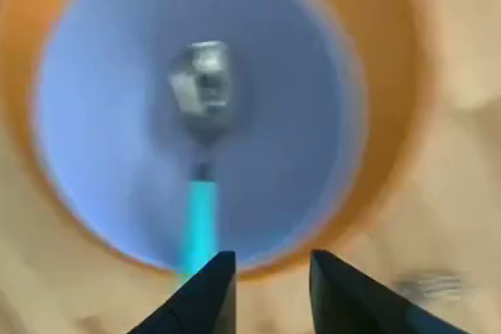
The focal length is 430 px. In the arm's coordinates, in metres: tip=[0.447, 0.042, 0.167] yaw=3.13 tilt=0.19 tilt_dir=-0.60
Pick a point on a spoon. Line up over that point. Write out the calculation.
Spoon: at (201, 90)
Spot straight below the gripper: (293, 171)
Offset right in the picture ≈ -0.054 m
Offset up in the picture ≈ 0.042 m
Picture right, in the arm's axes = (cos(yaw), sin(yaw)) = (cos(3.13), sin(3.13)) = (-1.000, 0.012)
Picture up, in the arm's axes = (-sin(yaw), cos(yaw)) = (-0.012, -1.000)
Move = offset right × picture right + offset up × picture up = -0.054 × (-1.000, 0.012) + 0.042 × (-0.012, -1.000) = (0.053, -0.043) m
Target = tip + move = (0.447, 0.042) + (0.053, -0.043) = (0.500, -0.001) m
Distance to move = √(0.053² + (-0.043)²) = 0.068 m
Already lined up (within 0.02 m)? 0.068 ≥ 0.02, so no
